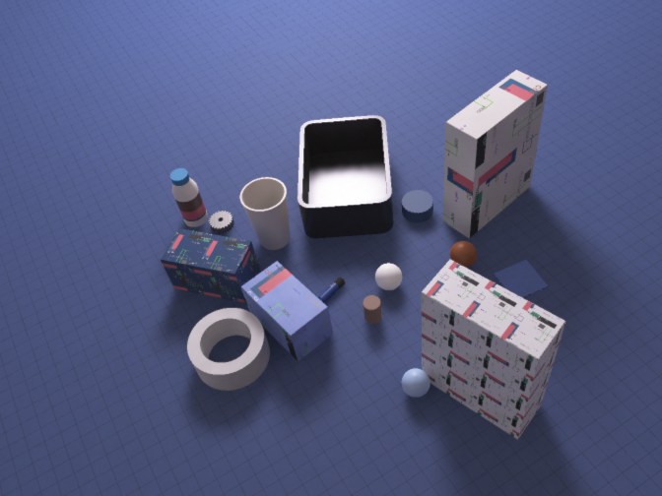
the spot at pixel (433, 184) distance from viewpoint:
120.0 cm
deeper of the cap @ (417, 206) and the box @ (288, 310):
the cap
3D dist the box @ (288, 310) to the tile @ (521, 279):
37.3 cm
